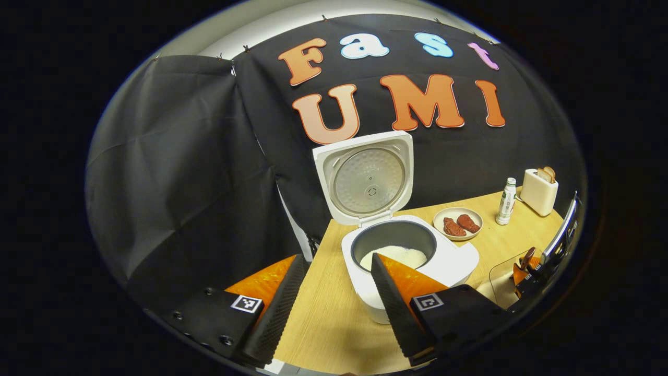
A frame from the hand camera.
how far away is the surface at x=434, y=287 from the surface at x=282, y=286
9.6cm
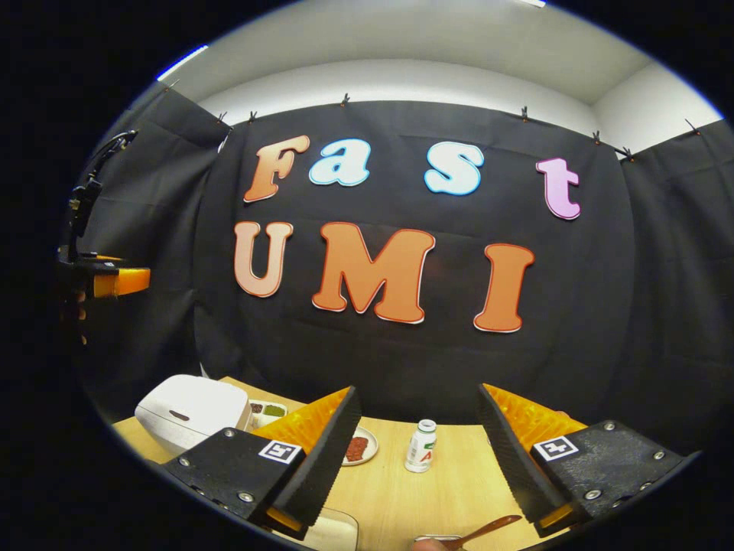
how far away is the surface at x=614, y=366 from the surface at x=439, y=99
138.5cm
